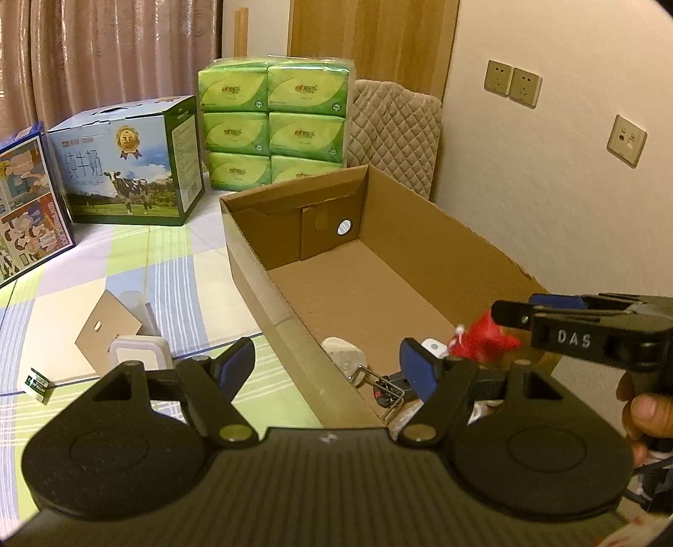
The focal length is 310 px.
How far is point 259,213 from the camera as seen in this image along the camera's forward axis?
359 millimetres

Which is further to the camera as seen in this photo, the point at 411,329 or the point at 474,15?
the point at 474,15

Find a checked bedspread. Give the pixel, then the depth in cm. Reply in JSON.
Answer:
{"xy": [176, 269], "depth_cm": 41.5}

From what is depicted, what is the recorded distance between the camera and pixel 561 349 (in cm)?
12.1

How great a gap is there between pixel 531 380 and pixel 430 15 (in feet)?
2.97

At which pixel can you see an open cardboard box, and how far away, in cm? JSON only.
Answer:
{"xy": [420, 219], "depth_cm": 36.7}

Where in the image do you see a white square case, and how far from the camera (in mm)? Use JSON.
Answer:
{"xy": [139, 353], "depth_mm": 254}

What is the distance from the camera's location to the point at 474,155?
793mm

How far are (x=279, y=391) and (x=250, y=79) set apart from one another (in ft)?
1.50

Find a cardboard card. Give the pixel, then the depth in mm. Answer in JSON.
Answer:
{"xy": [109, 332], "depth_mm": 289}

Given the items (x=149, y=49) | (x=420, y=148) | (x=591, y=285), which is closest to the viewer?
(x=591, y=285)

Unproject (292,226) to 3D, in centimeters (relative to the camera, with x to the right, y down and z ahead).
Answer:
(-4.6, -5.1, 39.9)

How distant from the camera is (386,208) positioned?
1.365ft

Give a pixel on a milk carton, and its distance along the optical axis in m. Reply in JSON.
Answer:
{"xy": [125, 168], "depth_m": 0.409}

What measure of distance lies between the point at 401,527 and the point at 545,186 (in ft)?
2.69

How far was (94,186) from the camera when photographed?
424 millimetres

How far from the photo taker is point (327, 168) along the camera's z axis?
0.52 metres

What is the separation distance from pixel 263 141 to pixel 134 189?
0.772 feet

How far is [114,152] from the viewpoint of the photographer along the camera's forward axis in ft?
1.27

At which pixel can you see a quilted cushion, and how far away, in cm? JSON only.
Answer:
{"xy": [395, 134], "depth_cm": 74.1}

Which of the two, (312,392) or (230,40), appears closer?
(312,392)

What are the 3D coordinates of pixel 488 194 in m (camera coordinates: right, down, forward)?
(0.454, -0.202, 0.793)

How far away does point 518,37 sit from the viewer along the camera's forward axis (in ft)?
1.69
